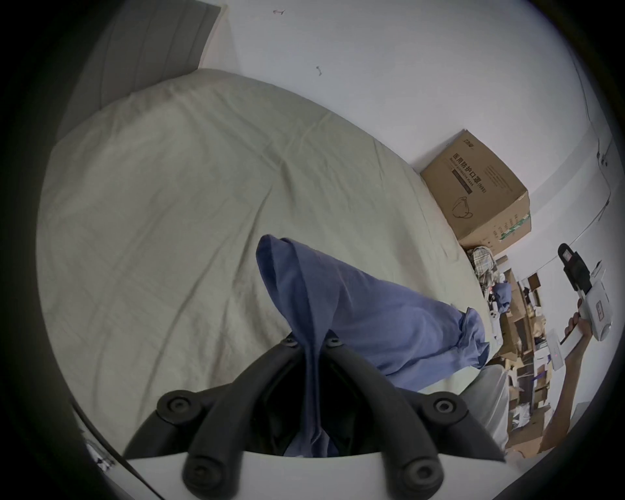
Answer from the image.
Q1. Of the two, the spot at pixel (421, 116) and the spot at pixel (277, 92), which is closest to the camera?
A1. spot at pixel (277, 92)

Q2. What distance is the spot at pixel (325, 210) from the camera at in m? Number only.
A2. 0.307

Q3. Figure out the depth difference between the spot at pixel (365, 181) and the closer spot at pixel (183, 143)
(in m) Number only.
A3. 0.233

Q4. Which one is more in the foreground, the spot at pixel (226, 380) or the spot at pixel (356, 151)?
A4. spot at pixel (226, 380)

